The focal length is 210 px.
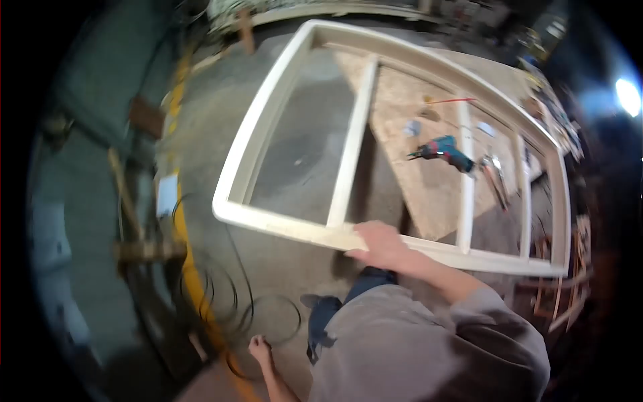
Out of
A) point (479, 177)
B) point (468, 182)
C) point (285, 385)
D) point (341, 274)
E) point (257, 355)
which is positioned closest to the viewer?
point (285, 385)

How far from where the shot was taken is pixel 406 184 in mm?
677

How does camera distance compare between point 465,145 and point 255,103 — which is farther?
point 465,145

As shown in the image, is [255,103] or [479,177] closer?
[255,103]

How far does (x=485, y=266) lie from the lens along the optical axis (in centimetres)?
52.0

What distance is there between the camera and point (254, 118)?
50.1cm

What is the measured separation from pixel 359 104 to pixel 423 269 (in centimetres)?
58.0

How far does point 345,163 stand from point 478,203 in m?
0.54

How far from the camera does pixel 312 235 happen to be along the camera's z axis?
1.552 feet

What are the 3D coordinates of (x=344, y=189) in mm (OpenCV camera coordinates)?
(7, -49, 602)

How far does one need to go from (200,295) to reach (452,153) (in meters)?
1.75

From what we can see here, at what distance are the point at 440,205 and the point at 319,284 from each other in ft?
3.38

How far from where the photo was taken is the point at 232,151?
1.563ft

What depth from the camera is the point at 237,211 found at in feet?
1.48

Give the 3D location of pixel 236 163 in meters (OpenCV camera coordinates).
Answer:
(-0.274, -0.111, 0.474)

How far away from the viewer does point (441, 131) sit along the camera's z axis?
762mm

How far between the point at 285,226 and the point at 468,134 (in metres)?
0.84

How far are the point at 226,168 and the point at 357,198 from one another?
109.1 centimetres

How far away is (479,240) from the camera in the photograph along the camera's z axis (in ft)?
5.37

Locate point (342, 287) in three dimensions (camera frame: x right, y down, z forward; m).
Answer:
(-0.002, 0.573, 1.375)

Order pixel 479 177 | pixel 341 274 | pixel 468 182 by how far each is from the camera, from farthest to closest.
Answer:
pixel 341 274, pixel 479 177, pixel 468 182

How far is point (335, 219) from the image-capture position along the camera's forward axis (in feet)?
1.93

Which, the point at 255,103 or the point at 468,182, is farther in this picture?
the point at 468,182
